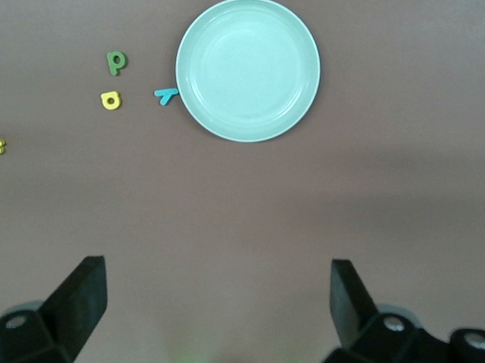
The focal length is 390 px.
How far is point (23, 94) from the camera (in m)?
0.563
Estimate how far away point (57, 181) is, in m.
0.589
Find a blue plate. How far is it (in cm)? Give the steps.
Position in the image: (248, 62)
Edges: (176, 69), (319, 69)
Span in pixels = 319 − 176 = 143 px
Physical span ≈ 19.6 cm
Depth = focal length × physical span ÷ span in pixels = 390 × 19.6 ÷ 143 = 53.5 cm
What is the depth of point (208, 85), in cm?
55.3
